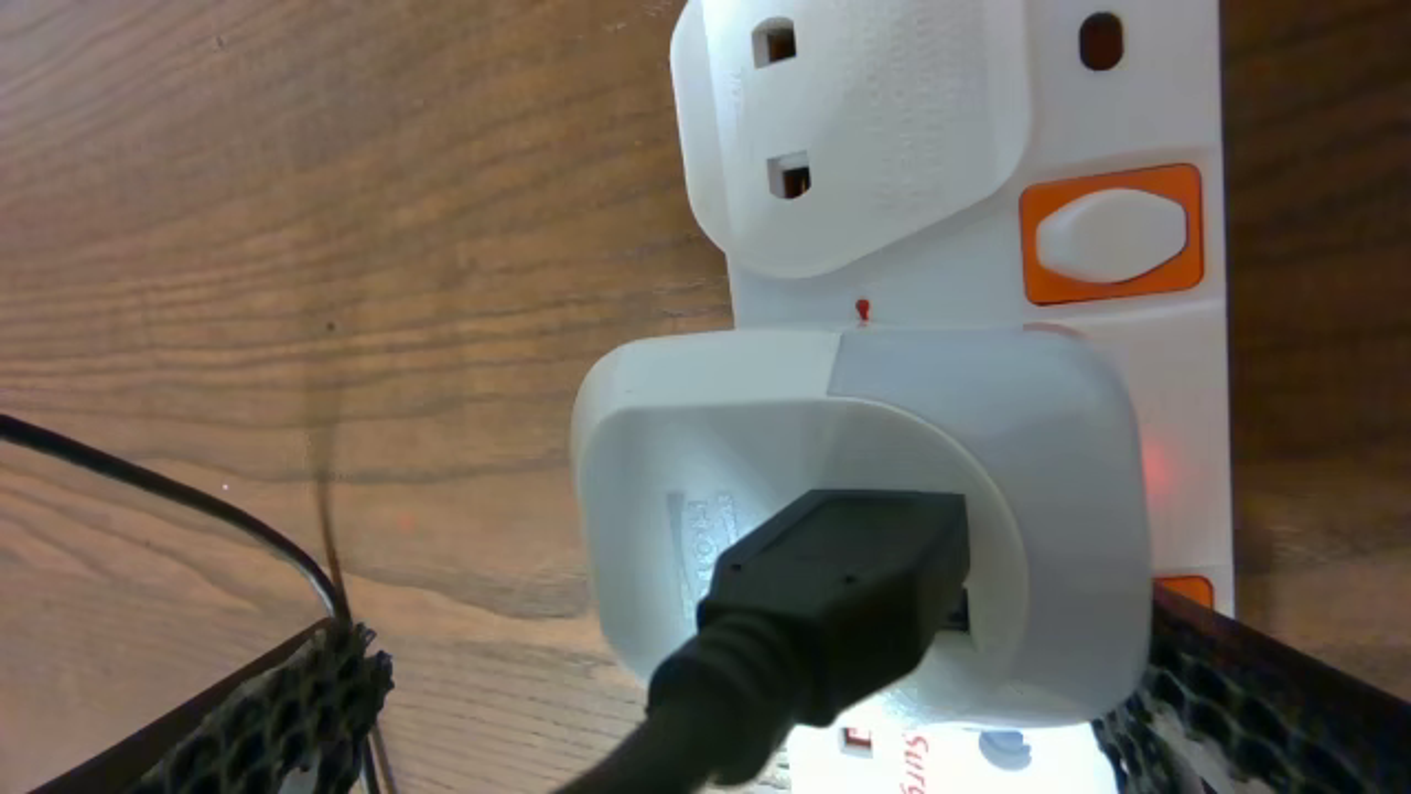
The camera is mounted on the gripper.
the orange switch at (x=1169, y=184) aperture needed: 0.8 inches
distance from camera to the orange switch at (x=1169, y=184): 3.4 inches
